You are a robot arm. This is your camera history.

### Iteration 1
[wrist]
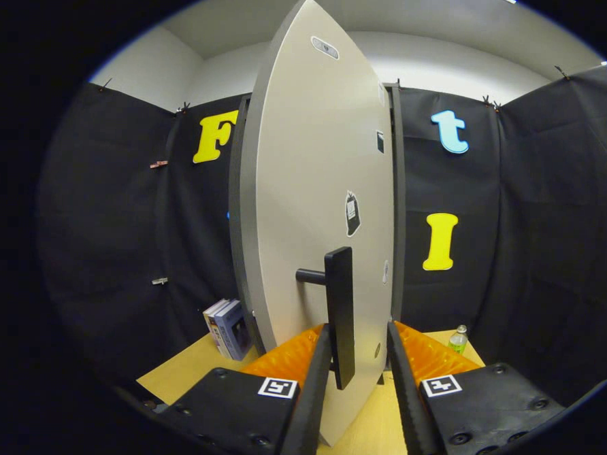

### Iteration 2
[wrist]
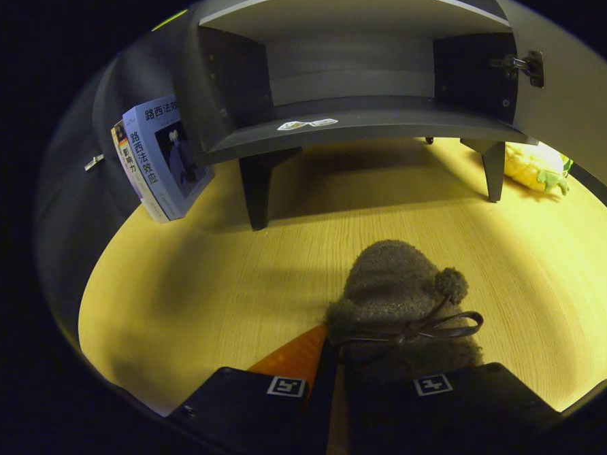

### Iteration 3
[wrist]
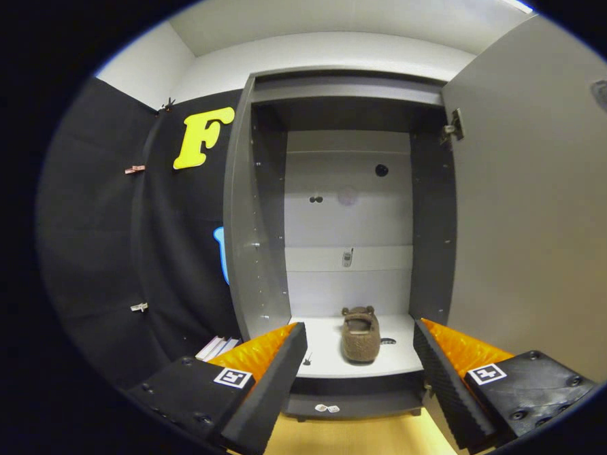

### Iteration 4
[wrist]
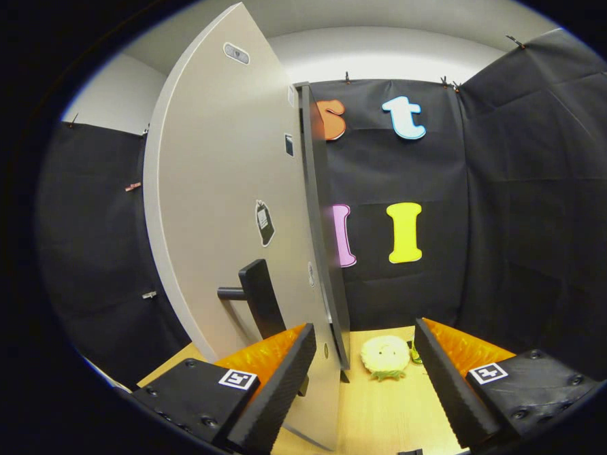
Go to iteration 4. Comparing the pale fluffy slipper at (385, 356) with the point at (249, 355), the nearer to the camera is the point at (249, 355).
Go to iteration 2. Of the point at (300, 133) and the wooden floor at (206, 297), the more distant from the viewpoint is the wooden floor at (206, 297).
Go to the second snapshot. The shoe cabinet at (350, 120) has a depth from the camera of eighteen centimetres.
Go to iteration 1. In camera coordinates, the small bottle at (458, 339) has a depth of forty-seven centimetres.
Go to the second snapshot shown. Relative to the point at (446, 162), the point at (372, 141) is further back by eleven centimetres.
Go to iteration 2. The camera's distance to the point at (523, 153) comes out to nineteen centimetres.
